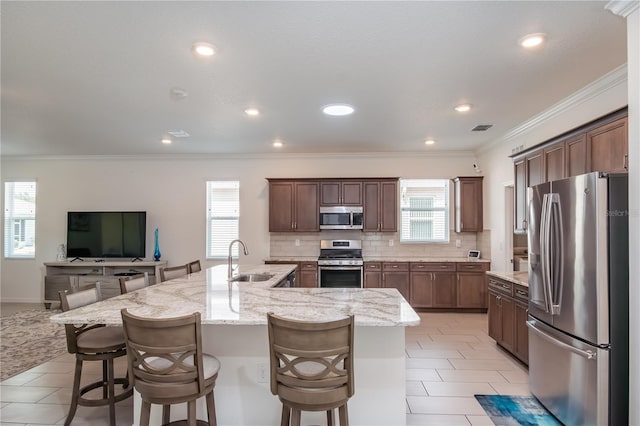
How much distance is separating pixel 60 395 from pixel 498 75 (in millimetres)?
4745

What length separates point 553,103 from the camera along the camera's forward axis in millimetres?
3859

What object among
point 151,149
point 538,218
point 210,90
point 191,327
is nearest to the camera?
point 191,327

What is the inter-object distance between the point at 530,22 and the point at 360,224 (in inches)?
168

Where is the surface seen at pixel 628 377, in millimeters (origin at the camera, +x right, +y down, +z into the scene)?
(1956, 1043, 2279)

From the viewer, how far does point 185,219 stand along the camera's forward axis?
6801mm

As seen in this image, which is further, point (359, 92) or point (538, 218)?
point (359, 92)

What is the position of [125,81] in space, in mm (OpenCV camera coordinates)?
(-1753, -1185, 3240)

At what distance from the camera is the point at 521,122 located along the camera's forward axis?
4.58m

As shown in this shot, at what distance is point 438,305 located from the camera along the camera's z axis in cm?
603

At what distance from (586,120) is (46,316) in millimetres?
7880

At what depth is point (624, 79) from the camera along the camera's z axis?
301 centimetres

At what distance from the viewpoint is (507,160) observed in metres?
5.32

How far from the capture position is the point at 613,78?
10.1 feet

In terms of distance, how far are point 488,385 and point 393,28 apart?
124 inches

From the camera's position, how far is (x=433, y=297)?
6.02 meters

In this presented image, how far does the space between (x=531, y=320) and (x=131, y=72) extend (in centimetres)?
402

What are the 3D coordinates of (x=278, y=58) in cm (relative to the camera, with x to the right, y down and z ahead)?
(-32, -119, 277)

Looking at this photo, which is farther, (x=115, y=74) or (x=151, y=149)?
(x=151, y=149)

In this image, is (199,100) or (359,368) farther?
(199,100)

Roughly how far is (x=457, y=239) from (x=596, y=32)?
450cm

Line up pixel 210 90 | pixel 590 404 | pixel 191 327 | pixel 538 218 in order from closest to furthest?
pixel 191 327, pixel 590 404, pixel 538 218, pixel 210 90

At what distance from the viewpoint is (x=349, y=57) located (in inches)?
108
